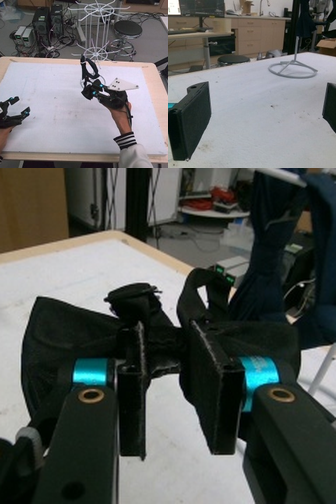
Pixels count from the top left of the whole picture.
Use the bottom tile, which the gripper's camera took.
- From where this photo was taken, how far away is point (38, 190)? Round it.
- Roughly 172 cm from the viewpoint.
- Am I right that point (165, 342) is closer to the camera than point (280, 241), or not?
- yes
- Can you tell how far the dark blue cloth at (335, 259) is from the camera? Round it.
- Its depth is about 14 cm.
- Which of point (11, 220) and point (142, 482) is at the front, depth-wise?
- Closer: point (142, 482)
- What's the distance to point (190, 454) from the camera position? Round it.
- It's about 26 cm away.
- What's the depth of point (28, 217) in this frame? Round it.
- It's 176 cm away.
